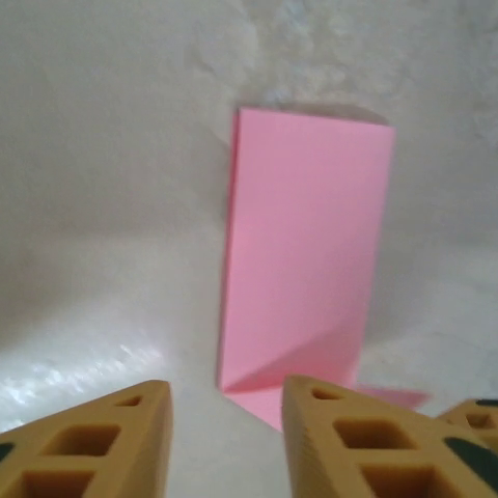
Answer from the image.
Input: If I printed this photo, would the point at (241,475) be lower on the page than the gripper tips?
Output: yes
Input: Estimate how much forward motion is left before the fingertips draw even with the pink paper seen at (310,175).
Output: 8.7 cm
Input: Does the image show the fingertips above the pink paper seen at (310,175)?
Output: no
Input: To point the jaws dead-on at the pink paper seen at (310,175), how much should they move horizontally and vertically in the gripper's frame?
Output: right: 3.4 cm, then up: 2.7 cm
